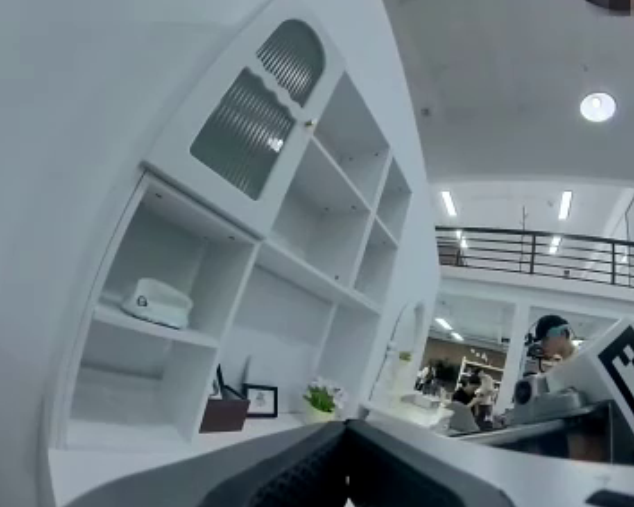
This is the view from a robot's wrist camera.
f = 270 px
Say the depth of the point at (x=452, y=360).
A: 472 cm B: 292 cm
A
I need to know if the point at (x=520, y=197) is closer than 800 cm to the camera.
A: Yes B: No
A
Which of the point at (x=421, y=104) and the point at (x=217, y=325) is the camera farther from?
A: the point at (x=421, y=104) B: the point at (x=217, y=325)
A
